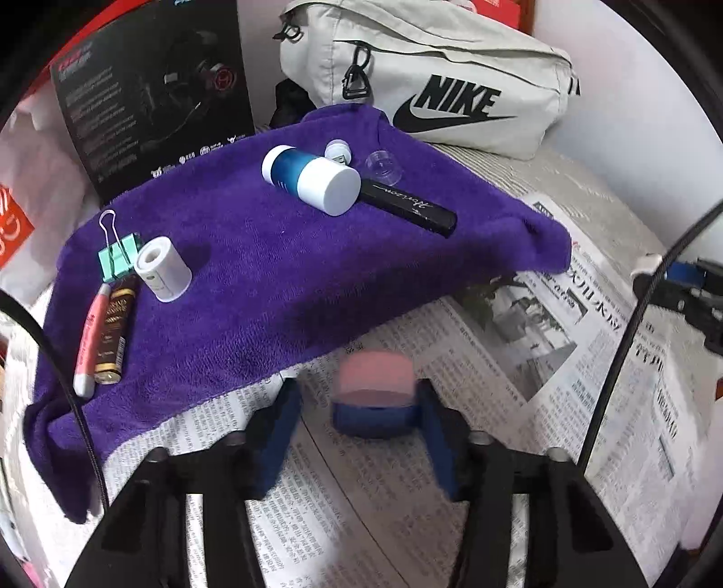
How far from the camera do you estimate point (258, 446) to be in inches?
2.82

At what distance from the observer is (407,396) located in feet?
0.343

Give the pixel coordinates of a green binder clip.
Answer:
(118, 257)

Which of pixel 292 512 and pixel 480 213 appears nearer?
pixel 292 512

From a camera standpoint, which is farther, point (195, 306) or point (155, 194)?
point (155, 194)

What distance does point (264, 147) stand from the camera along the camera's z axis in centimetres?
21.3

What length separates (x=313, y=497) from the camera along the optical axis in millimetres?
99

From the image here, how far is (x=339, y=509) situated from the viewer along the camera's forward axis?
96 mm

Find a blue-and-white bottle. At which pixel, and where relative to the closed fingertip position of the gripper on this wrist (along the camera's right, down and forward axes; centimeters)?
[311,178], offset (-2.9, -12.2, 3.1)

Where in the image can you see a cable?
(623, 353)

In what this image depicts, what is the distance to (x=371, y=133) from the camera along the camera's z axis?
22.4 cm

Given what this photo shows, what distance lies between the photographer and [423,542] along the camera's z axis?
0.086 meters

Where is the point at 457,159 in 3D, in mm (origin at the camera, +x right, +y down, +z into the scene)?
(109, -168, 253)

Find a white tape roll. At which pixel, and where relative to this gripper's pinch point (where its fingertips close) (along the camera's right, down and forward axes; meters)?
(162, 268), offset (-0.111, -0.061, -0.001)

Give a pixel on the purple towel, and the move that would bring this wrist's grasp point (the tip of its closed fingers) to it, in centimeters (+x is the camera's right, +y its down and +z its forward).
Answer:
[279,289], offset (-4.3, -4.9, 2.0)

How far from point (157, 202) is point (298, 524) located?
0.873 ft

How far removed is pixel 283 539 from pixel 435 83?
36.0cm

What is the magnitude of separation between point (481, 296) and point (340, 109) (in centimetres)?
23.0

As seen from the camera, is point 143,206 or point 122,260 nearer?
point 122,260

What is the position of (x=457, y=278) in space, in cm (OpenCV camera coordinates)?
(5.3, -1.9, 14.1)

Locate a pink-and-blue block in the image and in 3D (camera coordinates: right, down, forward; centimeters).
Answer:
(373,398), at (0.6, 3.3, 10.5)

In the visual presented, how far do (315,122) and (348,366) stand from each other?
0.237m

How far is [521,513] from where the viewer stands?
0.285ft
